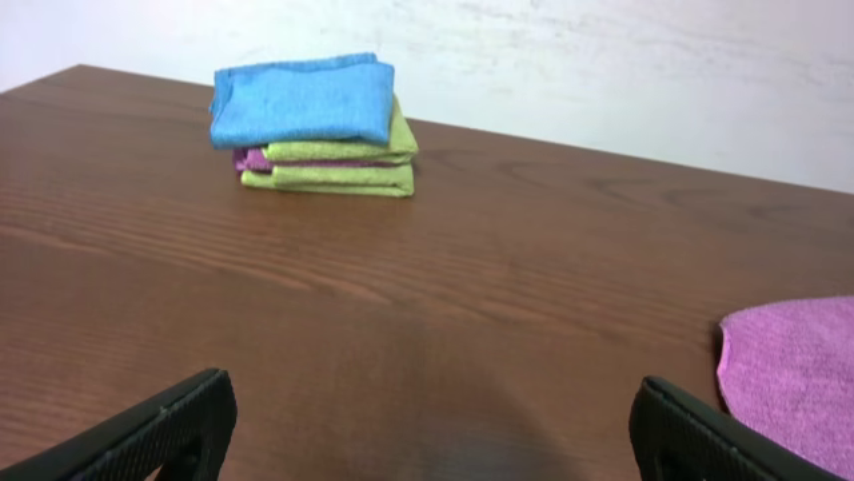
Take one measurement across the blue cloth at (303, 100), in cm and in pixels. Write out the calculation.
Actual size ≈ 17.1 cm
Edges: (212, 103), (391, 98)
Size in pixels = √((391 - 212)² + (103 - 98)²) = 179 px
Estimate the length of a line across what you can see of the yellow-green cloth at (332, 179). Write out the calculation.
Actual size ≈ 16.3 cm
Edges: (242, 179), (412, 179)
Size in pixels = 412 - 242 = 170 px
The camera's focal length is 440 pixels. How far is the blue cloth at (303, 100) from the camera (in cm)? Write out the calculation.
Depth = focal length · actual size / size in pixels = 440 · 17.1 / 179 = 42.0 cm
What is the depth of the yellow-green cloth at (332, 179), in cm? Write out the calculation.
Depth = focal length · actual size / size in pixels = 440 · 16.3 / 170 = 42.2 cm
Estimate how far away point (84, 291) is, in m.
0.302
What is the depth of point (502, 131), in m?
0.632
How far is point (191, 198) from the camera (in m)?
0.403
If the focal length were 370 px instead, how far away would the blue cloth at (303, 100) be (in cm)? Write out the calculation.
Depth = focal length · actual size / size in pixels = 370 · 17.1 / 179 = 35.3 cm
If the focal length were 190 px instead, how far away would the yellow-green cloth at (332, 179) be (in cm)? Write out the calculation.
Depth = focal length · actual size / size in pixels = 190 · 16.3 / 170 = 18.2 cm
